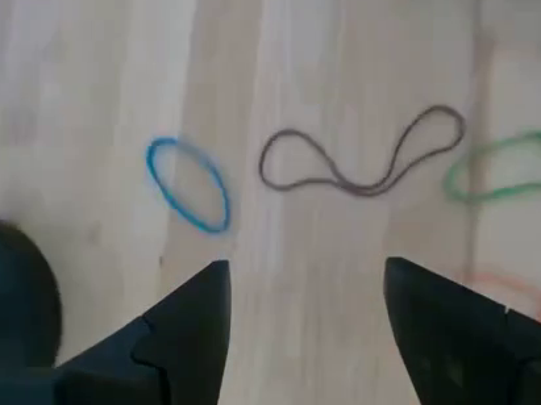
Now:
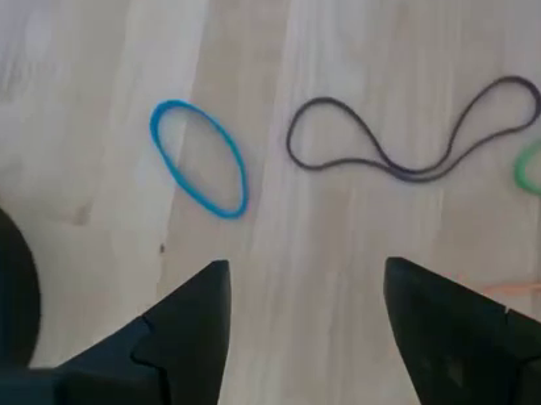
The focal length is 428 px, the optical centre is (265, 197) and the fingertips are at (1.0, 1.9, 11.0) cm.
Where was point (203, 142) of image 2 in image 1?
[191, 171]
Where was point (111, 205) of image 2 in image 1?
[116, 226]
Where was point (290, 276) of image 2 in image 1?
[267, 280]
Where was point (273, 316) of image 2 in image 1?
[255, 313]
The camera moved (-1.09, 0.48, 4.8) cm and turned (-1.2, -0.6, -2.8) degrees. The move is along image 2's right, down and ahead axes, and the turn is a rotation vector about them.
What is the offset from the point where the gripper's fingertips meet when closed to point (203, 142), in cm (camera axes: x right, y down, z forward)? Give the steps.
Match in image 1: (191, 171)
Lens distortion: small
Without the rotation = (191, 171) rotated by (1.2, 0.6, 2.8) degrees = (197, 159)
Shift in y = 159 - 142 = 17 px
Pixels from centre = 159 - 197 = -38 px
Depth = (focal length * move down - pixels from centre * move ahead) / shift = (428 * 0.48 - (-38) * 4.8) / 17 = (205.44 - (-182.4)) / 17 = 387.84 / 17 = 22.8 cm
Right of the camera = (x - centre x) * depth / focal length = (203 - 265) * 22.8 / 428 = -3.3 cm
Down from the camera = (y - centre y) * depth / focal length = (142 - 197) * 22.8 / 428 = -2.9 cm
From the fingertips = (right, down, depth) - fingertips = (-3.3, -2.9, 22.8) - (1.0, 1.9, 11.0) = (-4.3, -4.8, 11.8) cm
Between the fingers? no
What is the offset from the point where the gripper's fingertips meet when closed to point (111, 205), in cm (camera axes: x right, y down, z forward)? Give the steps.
Match in image 1: (116, 226)
Lens distortion: small
Without the rotation = (116, 226) rotated by (1.2, 0.6, 2.8) degrees = (120, 210)
Shift in x = 120 - 111 = 9 px, too small to triangulate
Depth ~ 23.4 cm
Right of the camera = (x - centre x) * depth / focal length = (111 - 265) * 23.4 / 428 = -8.4 cm
Down from the camera = (y - centre y) * depth / focal length = (205 - 197) * 23.4 / 428 = 0.4 cm
From the fingertips = (right, down, depth) - fingertips = (-8.4, 0.4, 23.4) - (1.0, 1.9, 11.0) = (-9.4, -1.5, 12.4) cm
Between the fingers? no
